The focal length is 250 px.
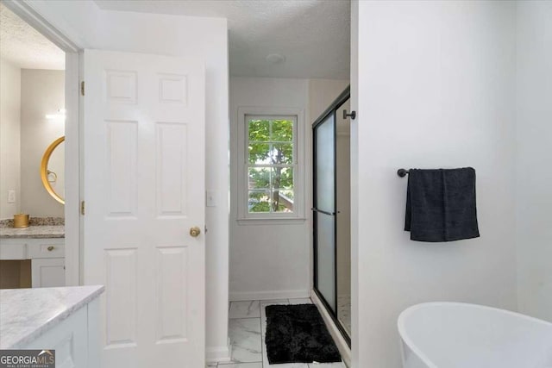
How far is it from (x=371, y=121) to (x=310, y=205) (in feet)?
4.92

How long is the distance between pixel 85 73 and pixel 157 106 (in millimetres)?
442

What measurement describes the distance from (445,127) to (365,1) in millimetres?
863

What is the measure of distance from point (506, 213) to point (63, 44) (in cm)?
282

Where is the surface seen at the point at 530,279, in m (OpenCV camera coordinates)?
(1.48, 0.56, 1.47)

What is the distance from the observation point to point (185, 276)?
1639 mm

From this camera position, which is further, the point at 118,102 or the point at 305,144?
the point at 305,144

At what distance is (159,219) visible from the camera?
1.62 m

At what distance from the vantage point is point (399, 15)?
4.80 ft

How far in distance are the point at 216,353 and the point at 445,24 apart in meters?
2.58

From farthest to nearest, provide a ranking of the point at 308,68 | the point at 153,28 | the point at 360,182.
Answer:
1. the point at 308,68
2. the point at 153,28
3. the point at 360,182

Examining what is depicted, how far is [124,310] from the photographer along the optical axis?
1.57 m

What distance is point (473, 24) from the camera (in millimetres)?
1514

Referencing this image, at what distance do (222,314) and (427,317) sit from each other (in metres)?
1.29

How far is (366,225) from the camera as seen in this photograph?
1.45 m

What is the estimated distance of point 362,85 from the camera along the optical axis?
1440 millimetres

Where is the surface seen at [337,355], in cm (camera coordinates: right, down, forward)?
(44, 122, 180)

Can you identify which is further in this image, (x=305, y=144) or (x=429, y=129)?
(x=305, y=144)

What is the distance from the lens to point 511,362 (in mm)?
1175

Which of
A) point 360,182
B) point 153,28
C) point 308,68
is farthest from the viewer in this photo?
point 308,68

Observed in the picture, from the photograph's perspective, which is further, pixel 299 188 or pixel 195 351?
pixel 299 188

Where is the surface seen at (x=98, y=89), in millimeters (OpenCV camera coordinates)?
(-1075, -575, 1539)

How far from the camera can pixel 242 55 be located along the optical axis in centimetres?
232
